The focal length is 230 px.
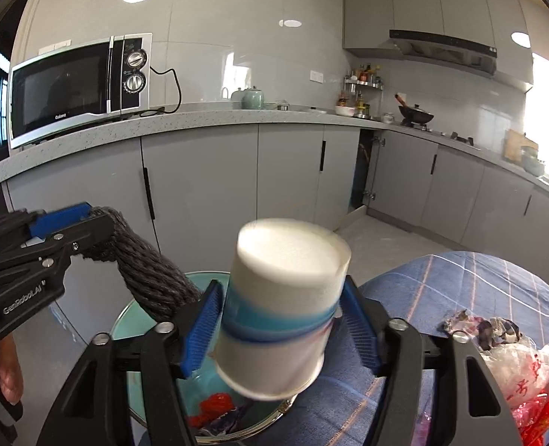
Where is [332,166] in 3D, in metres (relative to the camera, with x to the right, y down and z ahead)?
(0.299, -0.290, 1.140)

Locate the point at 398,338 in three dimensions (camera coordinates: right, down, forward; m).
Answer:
(0.044, 0.041, 0.066)

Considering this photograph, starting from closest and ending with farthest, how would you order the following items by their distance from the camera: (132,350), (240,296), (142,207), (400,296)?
1. (132,350)
2. (240,296)
3. (400,296)
4. (142,207)

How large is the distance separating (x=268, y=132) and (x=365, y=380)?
757mm

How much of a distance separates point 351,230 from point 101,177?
1.514m

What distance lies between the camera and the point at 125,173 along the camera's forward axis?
1.558ft

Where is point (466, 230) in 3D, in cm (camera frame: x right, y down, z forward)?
(137.5, 5.2, 123.4)

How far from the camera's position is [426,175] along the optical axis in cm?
136.1

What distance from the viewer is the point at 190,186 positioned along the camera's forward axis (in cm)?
62.9

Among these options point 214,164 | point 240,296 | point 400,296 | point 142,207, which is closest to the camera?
point 240,296

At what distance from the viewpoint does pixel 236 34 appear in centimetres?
98.7

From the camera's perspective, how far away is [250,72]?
1.187 meters

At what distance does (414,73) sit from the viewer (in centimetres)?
150.5

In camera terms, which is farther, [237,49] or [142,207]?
[237,49]

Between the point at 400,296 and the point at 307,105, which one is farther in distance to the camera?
the point at 307,105

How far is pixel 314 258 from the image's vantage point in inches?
3.75

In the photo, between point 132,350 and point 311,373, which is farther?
point 311,373

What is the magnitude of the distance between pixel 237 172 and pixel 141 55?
1.630 ft

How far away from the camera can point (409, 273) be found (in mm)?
275

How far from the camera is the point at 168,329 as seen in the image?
7.3 centimetres

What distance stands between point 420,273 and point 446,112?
2035mm

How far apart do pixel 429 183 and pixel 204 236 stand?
1.506 meters

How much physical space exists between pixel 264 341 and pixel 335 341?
0.464ft
